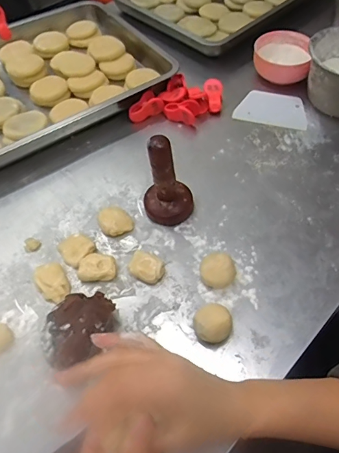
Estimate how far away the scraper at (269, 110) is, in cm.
71.3
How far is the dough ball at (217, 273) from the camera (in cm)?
50.7
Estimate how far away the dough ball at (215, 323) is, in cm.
47.0
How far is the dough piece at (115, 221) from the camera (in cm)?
56.0
